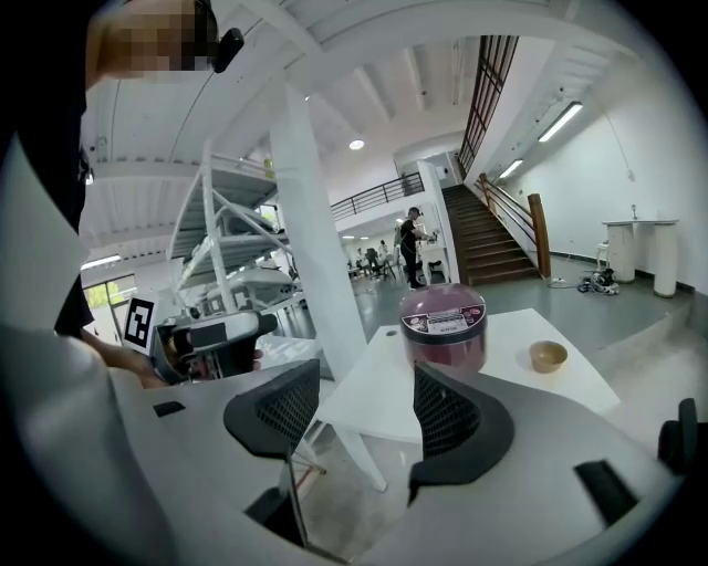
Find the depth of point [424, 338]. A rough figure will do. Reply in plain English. Somewhere near 362 mm.
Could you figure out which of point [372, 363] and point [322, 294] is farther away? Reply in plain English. Point [322, 294] is the more distant one.
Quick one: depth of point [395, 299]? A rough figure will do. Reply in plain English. The camera is 3152 mm from point [395, 299].
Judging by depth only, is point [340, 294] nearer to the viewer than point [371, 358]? No
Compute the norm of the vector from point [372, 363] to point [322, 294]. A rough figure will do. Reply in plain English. Somewhere around 514 mm.
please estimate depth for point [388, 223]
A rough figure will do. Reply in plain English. Around 6841 mm.
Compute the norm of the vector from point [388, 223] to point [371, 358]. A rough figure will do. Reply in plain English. Around 6866 mm, point to point.
